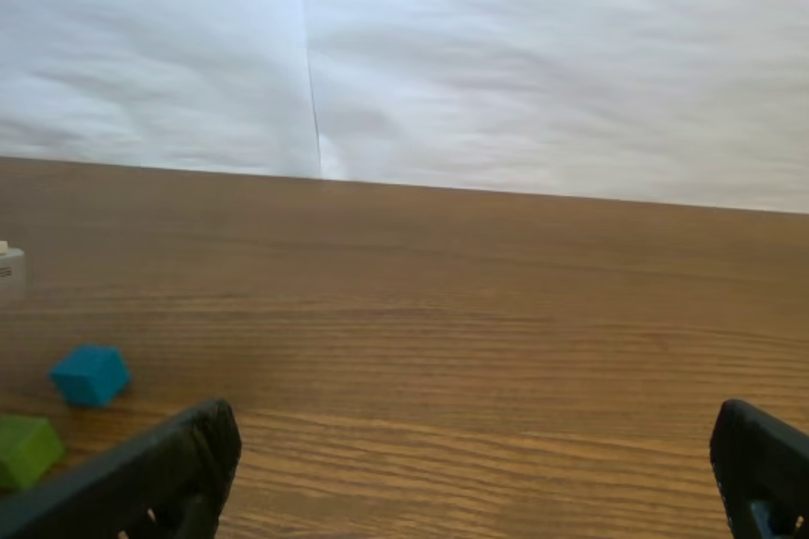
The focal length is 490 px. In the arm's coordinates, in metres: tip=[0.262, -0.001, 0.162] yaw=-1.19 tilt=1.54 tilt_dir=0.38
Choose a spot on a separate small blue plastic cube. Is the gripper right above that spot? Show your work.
Separate small blue plastic cube: pixel (92, 375)
Where the gripper would land: below the image
Offset right in the image ≈ -0.235 m
Offset up in the image ≈ 0.155 m
Image right, in the arm's axes = (cos(yaw), sin(yaw)) = (cos(-1.19), sin(-1.19)) = (0.372, -0.928)
Image up, in the arm's axes = (-sin(yaw), cos(yaw)) = (0.928, 0.372)
Move = offset right * image right + offset up * image up = -0.235 * (0.372, -0.928) + 0.155 * (0.928, 0.372) = (0.056, 0.276) m
Goal = tip + move = (0.262, -0.001) + (0.056, 0.276) = (0.318, 0.275) m
Length of the move = sqrt(0.056^2 + 0.276^2) = 0.282 m
Lined up (within 0.02 m)? 0.282 >= 0.02, so no
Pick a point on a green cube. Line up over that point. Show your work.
Green cube: pixel (29, 442)
Where the gripper would land: below the image
Offset right in the image ≈ -0.231 m
Offset up in the image ≈ 0.102 m
Image right, in the arm's axes = (cos(yaw), sin(yaw)) = (cos(-1.19), sin(-1.19)) = (0.372, -0.928)
Image up, in the arm's axes = (-sin(yaw), cos(yaw)) = (0.928, 0.372)
Move = offset right * image right + offset up * image up = -0.231 * (0.372, -0.928) + 0.102 * (0.928, 0.372) = (0.009, 0.252) m
Goal = tip + move = (0.262, -0.001) + (0.009, 0.252) = (0.271, 0.251) m
Length of the move = sqrt(0.009^2 + 0.252^2) = 0.252 m
Lined up before the move (within 0.02 m)? 0.252 >= 0.02, so no
